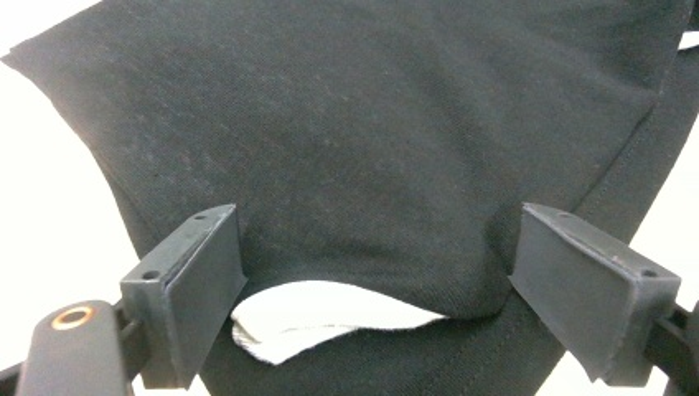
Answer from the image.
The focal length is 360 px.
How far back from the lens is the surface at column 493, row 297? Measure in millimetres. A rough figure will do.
Roughly 104 mm
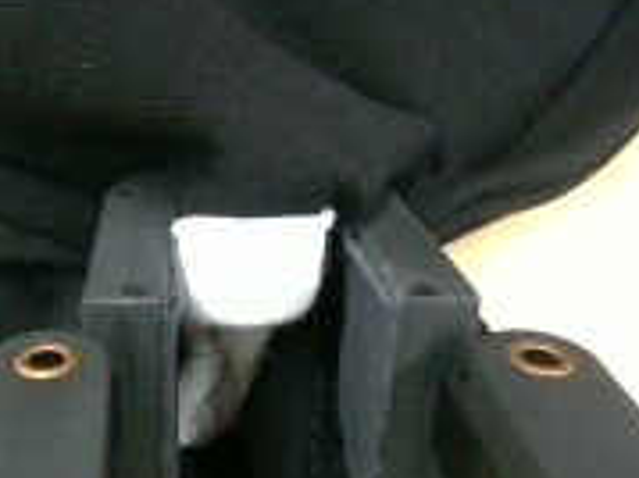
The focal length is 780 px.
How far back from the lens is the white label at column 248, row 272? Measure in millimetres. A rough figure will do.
Roughly 93 mm
